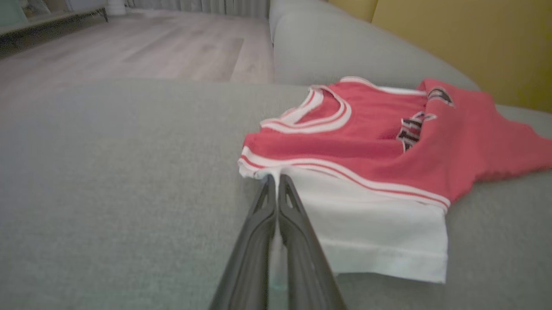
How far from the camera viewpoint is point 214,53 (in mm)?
1582

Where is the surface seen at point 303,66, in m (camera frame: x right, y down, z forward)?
(0.073, -0.267, 0.567)

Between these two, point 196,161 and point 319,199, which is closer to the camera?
point 319,199

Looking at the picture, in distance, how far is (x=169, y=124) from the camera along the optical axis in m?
0.22

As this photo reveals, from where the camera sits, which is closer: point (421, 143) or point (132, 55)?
point (421, 143)

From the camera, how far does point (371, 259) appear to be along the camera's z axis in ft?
0.41

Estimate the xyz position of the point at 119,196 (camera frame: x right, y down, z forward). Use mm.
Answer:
(-114, 23, 151)

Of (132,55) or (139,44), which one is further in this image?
(139,44)

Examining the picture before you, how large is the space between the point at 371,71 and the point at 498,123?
334 mm

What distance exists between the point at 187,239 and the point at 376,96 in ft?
0.99

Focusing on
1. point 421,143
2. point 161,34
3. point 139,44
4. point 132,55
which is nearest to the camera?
point 421,143

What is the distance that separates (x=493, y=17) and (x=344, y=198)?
89.2cm

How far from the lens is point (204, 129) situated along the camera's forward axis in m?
0.22

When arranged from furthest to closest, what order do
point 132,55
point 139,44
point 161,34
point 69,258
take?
point 161,34
point 139,44
point 132,55
point 69,258

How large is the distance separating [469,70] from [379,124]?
2.402ft

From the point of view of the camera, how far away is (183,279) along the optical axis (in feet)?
0.38

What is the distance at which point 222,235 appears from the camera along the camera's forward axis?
0.445 feet

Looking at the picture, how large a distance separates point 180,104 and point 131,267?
199mm

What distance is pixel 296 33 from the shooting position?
0.81 m

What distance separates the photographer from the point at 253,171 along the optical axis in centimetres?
15.9

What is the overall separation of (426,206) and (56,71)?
1.77 m

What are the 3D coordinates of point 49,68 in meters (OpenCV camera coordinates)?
(-1.330, -0.564, 1.153)

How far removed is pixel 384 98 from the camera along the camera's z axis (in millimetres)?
299
